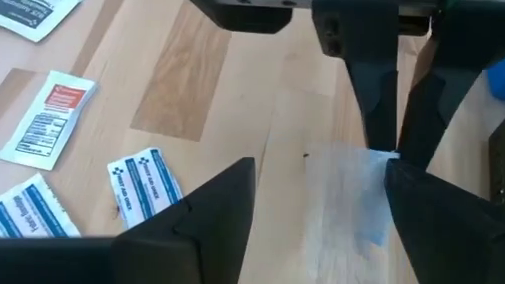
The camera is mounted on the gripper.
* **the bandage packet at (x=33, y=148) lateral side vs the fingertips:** left
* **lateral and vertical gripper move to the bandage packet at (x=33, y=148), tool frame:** left by 16.5 centimetres, down by 3.1 centimetres
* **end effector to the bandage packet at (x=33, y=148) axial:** 7.8 centimetres
